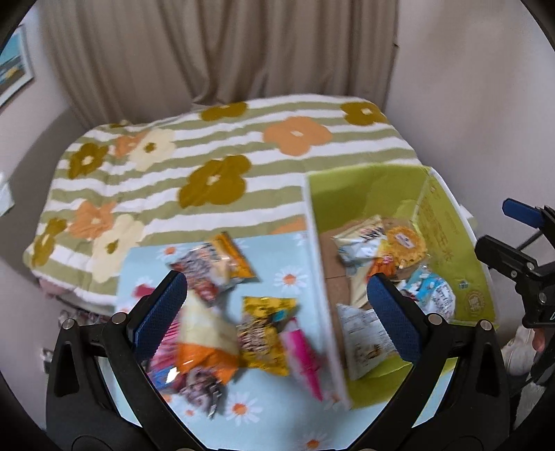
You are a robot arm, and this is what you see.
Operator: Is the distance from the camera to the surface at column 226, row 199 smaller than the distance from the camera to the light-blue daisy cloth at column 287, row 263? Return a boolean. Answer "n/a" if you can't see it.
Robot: False
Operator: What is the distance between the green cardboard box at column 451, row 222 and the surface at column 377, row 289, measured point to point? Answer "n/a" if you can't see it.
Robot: Best guess: 11.6 inches.
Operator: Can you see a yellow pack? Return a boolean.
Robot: True
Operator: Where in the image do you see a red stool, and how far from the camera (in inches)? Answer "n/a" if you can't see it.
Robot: n/a
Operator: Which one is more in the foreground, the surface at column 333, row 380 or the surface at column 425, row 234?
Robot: The surface at column 333, row 380.
